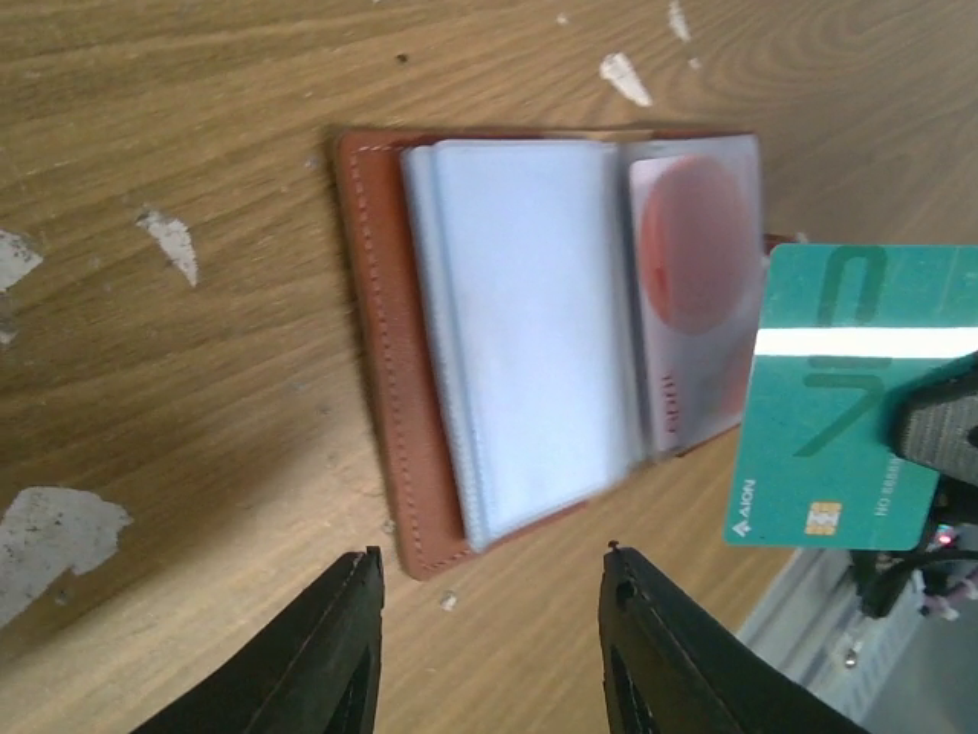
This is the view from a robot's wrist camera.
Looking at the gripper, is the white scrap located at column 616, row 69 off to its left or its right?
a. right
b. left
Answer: a. right
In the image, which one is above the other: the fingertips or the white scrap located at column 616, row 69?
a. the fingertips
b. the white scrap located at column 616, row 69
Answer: b. the white scrap located at column 616, row 69
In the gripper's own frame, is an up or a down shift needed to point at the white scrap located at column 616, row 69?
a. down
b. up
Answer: b. up
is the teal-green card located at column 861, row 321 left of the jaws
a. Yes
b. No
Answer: b. No
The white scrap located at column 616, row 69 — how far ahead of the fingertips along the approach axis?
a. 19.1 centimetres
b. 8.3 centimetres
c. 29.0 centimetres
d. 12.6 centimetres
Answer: d. 12.6 centimetres
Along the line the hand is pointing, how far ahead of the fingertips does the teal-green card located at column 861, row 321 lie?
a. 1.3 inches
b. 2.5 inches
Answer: b. 2.5 inches
